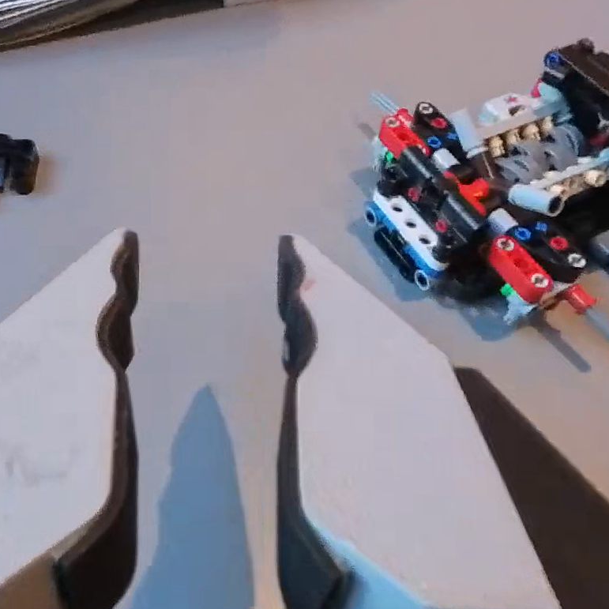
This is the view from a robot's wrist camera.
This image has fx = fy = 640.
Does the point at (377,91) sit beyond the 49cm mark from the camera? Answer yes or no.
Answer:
No
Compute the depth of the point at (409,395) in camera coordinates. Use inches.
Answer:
3.6
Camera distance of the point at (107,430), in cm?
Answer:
8.0
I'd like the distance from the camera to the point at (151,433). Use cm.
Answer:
19.4
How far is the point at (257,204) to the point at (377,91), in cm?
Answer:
9.0
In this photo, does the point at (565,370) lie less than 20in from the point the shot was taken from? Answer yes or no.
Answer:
Yes
